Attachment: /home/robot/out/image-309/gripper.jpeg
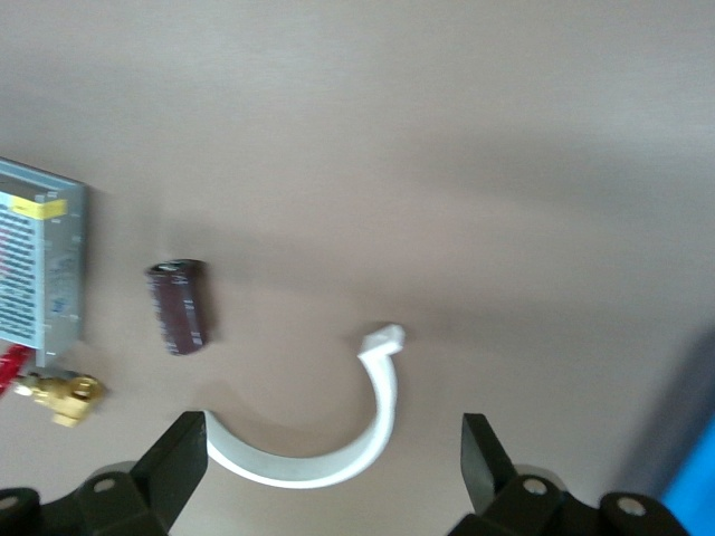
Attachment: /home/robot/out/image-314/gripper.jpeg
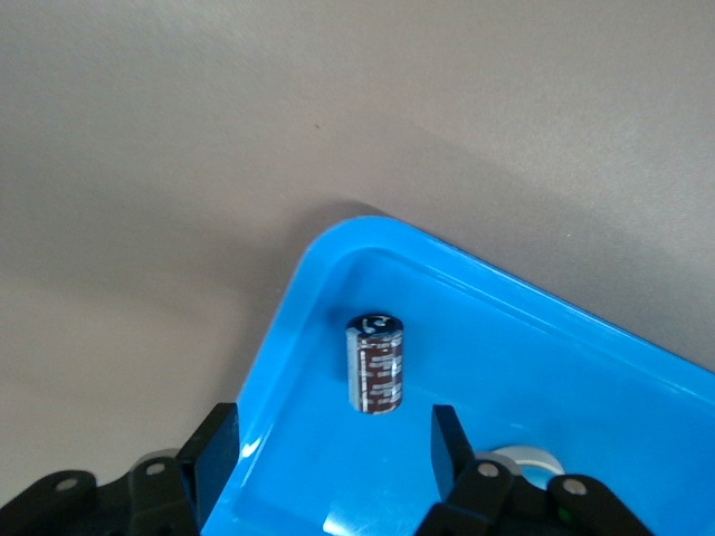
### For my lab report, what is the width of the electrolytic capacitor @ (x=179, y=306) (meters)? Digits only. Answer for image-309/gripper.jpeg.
0.036

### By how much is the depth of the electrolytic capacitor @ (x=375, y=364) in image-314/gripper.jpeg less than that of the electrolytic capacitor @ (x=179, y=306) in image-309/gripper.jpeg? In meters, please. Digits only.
0.073

